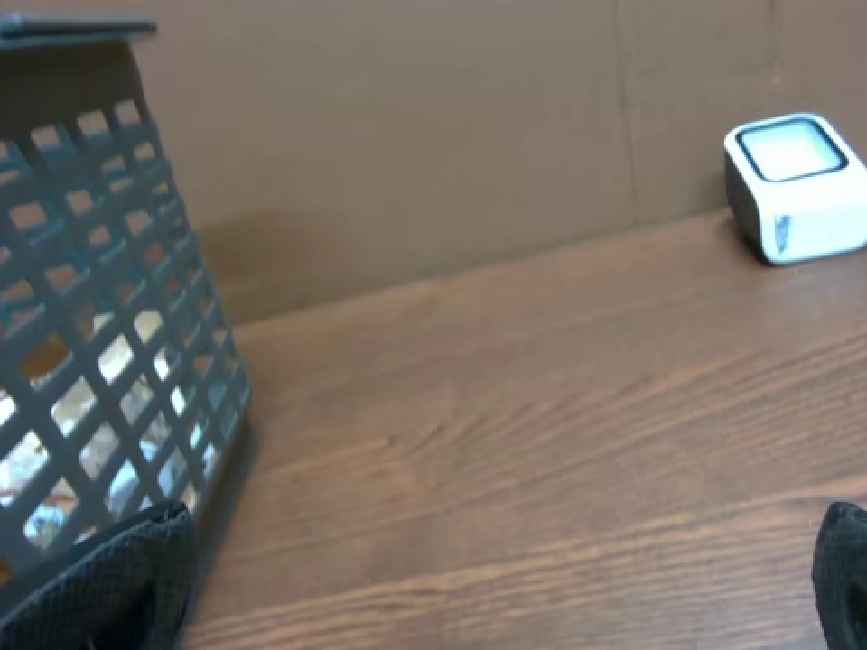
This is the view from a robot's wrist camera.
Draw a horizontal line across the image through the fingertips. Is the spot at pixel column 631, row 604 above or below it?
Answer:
below
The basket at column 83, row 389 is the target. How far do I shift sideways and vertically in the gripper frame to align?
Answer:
7.3 inches left, then 2.7 inches down
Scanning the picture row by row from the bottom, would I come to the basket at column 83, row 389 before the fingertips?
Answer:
no
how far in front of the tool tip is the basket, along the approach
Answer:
6.0 inches
